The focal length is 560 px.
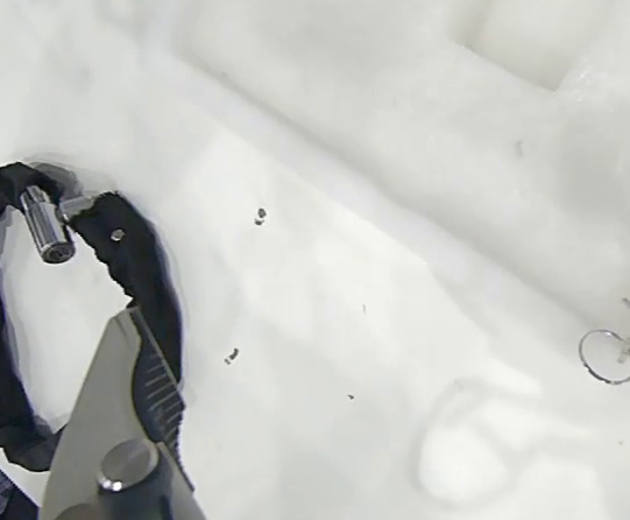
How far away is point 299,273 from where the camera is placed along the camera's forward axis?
0.997 feet

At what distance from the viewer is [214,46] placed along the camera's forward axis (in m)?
0.276

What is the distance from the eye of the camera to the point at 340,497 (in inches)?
11.95

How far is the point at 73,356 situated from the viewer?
16.37 inches

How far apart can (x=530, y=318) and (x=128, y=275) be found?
9.07 inches

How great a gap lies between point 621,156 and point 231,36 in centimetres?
18.3

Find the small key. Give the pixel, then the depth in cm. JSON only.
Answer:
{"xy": [628, 336], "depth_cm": 18.7}

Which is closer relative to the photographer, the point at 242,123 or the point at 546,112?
the point at 546,112

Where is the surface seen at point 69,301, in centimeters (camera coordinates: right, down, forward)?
(-16.2, 2.8, 41.2)

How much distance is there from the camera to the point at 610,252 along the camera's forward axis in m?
0.189

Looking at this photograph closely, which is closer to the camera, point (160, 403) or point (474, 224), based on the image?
point (160, 403)

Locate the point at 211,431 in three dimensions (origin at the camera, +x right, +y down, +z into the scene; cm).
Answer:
(-6.3, 10.3, 35.3)

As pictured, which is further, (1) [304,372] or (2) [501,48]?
(1) [304,372]

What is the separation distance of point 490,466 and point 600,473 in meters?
0.052

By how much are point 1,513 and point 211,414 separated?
56.9cm

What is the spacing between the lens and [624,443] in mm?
214

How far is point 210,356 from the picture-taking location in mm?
346

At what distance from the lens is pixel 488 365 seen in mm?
247
